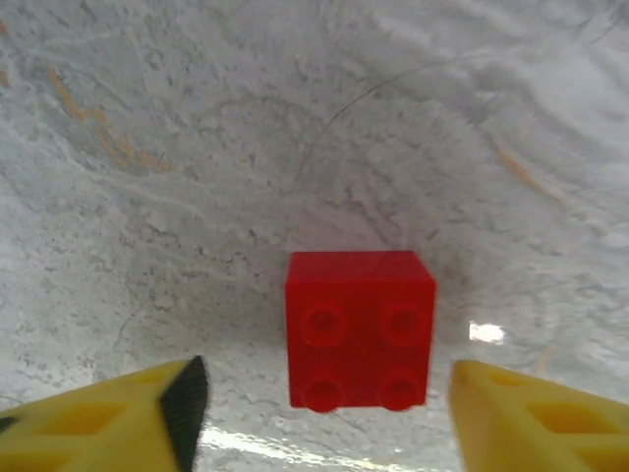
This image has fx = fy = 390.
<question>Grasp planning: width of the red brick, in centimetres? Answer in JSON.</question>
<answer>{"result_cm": 3.2}</answer>
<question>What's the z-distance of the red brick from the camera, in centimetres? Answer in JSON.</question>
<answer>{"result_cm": 8.3}</answer>
